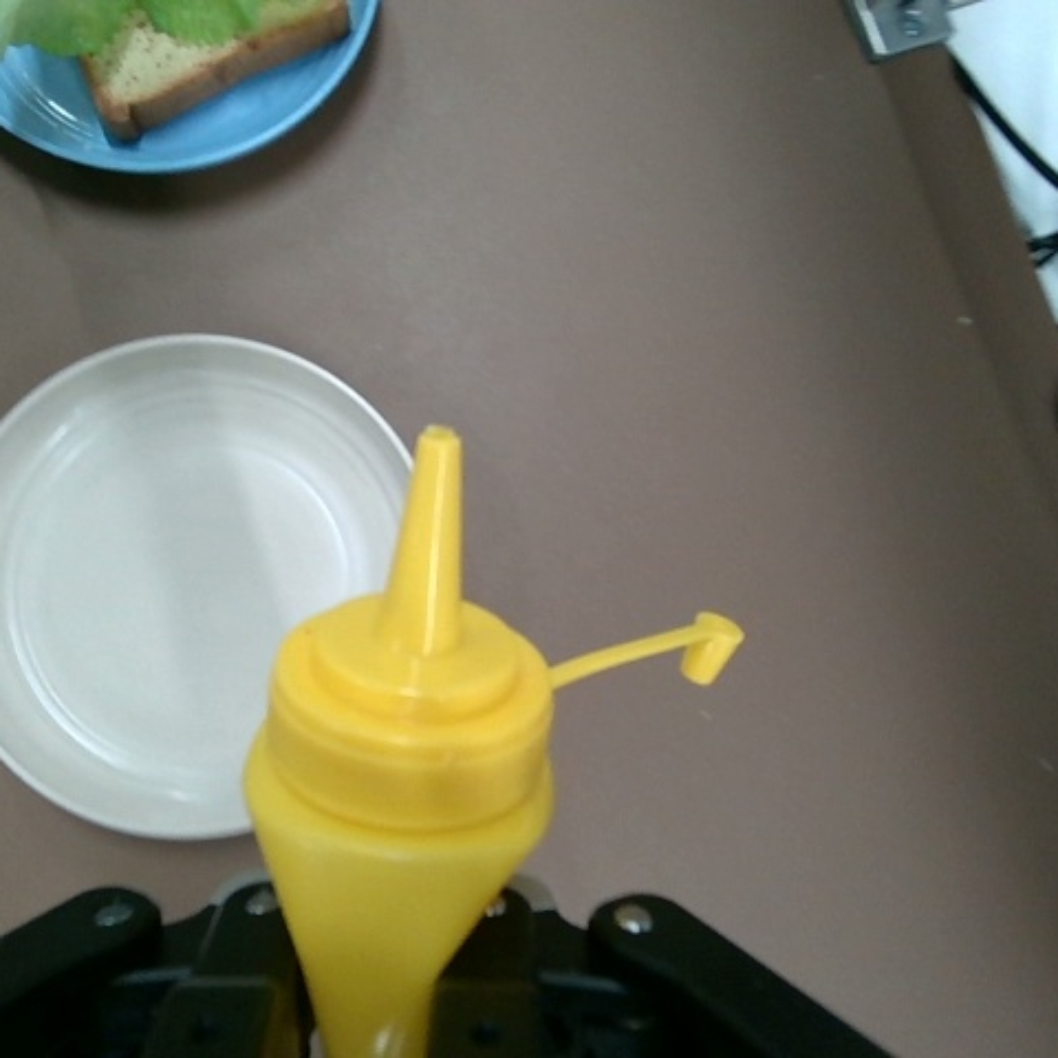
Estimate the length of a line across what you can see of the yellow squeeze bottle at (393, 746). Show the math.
Physical span ≈ 3.9 cm
Endpoints: (275, 666), (536, 843)
Span in pixels = √((536 − 275)² + (843 − 666)²) = 315 px
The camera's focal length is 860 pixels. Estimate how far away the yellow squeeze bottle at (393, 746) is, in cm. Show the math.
Depth = focal length × physical span / span in pixels = 860 × 3.9 / 315 = 10.6 cm
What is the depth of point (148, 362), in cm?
35.2
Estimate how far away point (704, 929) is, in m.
0.11
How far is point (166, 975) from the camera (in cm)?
10.4
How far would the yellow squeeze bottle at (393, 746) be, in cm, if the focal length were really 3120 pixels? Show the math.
Depth = focal length × physical span / span in pixels = 3120 × 3.9 / 315 = 38.6 cm
